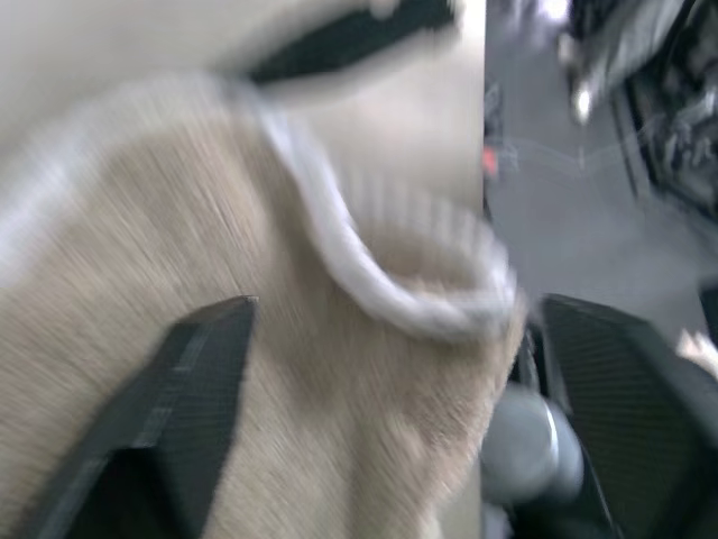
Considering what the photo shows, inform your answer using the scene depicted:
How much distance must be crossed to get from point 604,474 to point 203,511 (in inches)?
2.77

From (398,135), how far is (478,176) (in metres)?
0.058

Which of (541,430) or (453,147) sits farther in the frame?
(541,430)

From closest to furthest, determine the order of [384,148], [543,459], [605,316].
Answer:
[605,316]
[384,148]
[543,459]

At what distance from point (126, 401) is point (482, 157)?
25.7cm

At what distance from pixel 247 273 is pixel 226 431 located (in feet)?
0.146

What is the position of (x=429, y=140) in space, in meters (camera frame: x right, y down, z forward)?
(0.037, -0.076, 0.256)

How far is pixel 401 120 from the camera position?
0.820 ft

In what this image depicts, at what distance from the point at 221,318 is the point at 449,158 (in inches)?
8.13

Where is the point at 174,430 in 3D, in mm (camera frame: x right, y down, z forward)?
(-27, 22, 61)

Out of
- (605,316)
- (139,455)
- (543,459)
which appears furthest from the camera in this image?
(543,459)

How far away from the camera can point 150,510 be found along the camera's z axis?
0.200ft

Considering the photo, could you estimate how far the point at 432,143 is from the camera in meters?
0.256

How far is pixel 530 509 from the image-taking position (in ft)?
1.140

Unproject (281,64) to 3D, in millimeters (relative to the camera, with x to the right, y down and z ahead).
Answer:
(-24, -59, 123)

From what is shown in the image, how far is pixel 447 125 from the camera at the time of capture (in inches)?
10.75

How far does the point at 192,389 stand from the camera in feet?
0.221

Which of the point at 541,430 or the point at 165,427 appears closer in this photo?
the point at 165,427

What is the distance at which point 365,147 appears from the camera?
22.0 centimetres

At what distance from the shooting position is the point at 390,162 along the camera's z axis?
226 mm

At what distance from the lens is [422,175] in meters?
0.236

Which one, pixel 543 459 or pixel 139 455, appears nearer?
pixel 139 455

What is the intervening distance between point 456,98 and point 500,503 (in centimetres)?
31.6
